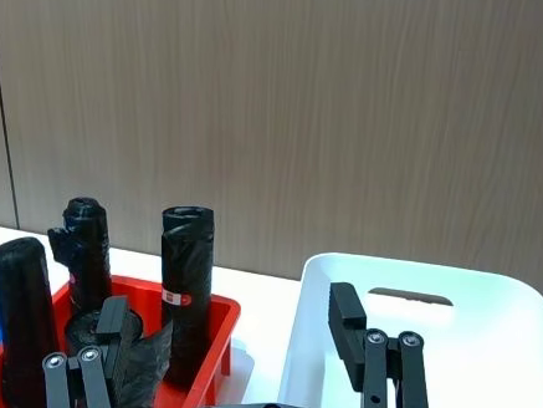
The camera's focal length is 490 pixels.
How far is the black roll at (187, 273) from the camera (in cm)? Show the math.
Physical span ~ 16.2 cm
Endpoints: (187, 207), (187, 384)
Span in pixels = 384 - 207 = 177 px
Depth = focal length * physical span / span in pixels = 490 * 16.2 / 177 = 44.8 cm
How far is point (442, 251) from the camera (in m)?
0.559
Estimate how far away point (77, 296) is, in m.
0.460
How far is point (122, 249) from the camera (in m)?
0.700
